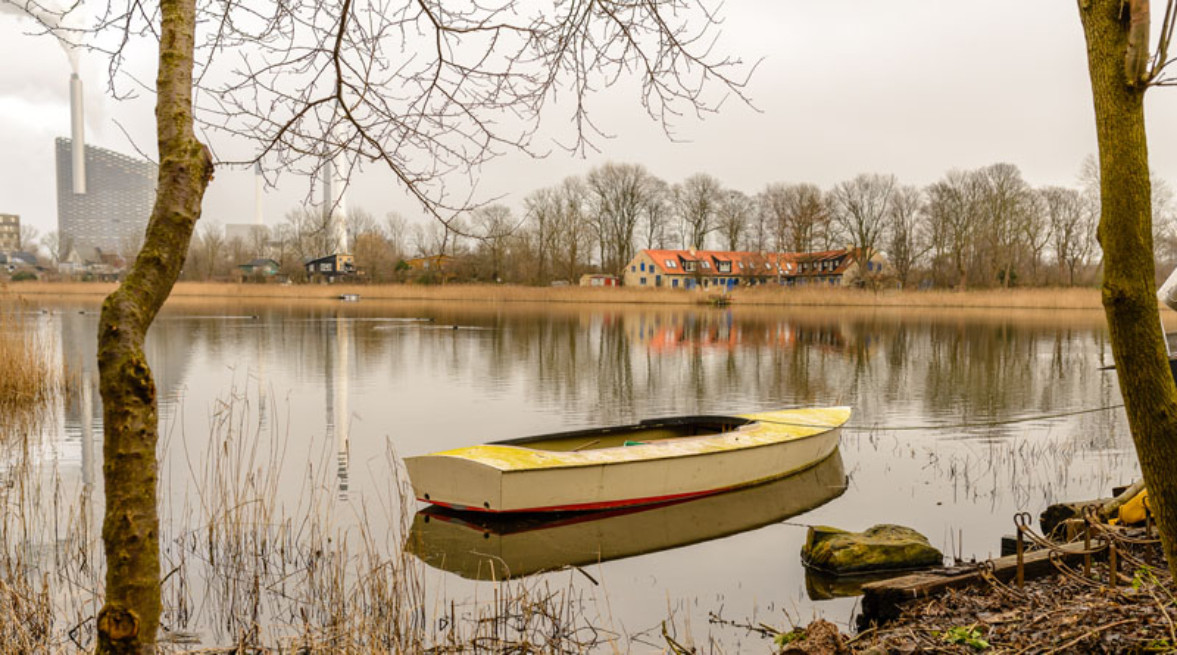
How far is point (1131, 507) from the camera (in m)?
6.66
